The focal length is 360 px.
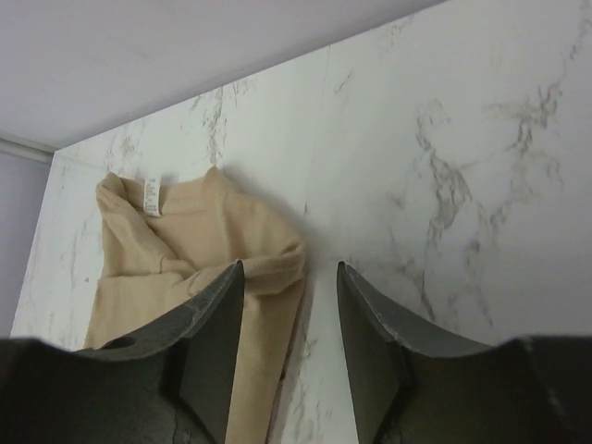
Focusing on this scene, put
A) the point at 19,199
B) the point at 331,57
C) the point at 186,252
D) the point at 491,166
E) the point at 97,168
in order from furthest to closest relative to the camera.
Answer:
the point at 19,199, the point at 97,168, the point at 186,252, the point at 331,57, the point at 491,166

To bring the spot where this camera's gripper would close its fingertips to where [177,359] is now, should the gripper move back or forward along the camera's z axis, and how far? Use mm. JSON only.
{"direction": "back", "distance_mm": 82}

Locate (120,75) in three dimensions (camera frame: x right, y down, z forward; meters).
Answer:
(-0.138, -0.117, 0.285)

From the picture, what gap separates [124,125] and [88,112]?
0.132ft

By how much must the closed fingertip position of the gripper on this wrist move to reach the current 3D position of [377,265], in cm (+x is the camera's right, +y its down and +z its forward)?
(3.7, -0.3, 0.2)

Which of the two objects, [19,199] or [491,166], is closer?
[491,166]

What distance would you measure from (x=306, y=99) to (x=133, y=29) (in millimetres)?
116

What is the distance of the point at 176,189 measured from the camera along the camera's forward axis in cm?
26.8

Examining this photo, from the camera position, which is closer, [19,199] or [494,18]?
[494,18]

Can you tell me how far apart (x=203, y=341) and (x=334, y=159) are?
4.67 inches

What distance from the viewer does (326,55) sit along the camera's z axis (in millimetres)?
197

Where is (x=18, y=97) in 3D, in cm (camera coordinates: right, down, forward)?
(-28.9, -13.1, 37.5)

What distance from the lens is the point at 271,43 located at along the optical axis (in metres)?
0.210

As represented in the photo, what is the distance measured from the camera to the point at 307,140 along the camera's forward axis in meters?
0.194

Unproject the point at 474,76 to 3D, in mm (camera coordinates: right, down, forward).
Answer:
(70, -57, 139)

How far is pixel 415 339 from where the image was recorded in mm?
75

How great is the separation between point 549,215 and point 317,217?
3.76 inches

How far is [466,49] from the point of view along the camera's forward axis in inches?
5.63

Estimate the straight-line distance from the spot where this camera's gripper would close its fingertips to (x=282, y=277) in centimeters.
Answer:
1.5

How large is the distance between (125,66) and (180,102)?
52 millimetres

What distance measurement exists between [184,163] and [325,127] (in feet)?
0.456

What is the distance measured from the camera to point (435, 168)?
0.468 feet

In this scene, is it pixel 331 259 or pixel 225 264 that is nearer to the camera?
pixel 331 259

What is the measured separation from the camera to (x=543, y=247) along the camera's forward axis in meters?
0.113

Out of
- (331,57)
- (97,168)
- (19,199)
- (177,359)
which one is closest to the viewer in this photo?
(177,359)

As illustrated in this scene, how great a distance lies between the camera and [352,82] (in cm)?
18.0

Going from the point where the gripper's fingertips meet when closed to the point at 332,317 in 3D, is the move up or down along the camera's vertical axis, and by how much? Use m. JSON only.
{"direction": "down", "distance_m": 0.022}
